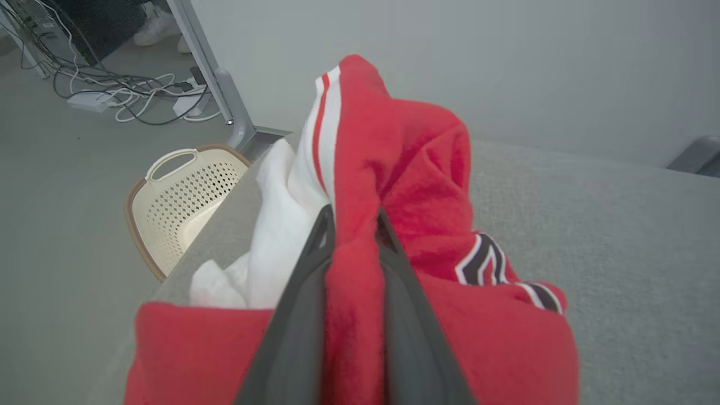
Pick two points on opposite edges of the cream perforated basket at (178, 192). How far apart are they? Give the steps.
True size ≈ 26.1 cm
Opposite edges: (137, 249), (214, 145)
Size in the image = √((214 - 137)² + (249 - 145)²) = 129 px
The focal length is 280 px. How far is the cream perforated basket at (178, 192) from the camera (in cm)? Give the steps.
Distance from the camera = focal length × true size / size in the image = 280 × 26.1 / 129 = 56.7 cm
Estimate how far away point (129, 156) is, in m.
0.863
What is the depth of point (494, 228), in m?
0.200
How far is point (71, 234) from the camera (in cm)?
69.2
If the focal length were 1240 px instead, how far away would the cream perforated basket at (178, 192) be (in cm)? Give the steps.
Distance from the camera = focal length × true size / size in the image = 1240 × 26.1 / 129 = 250.9 cm
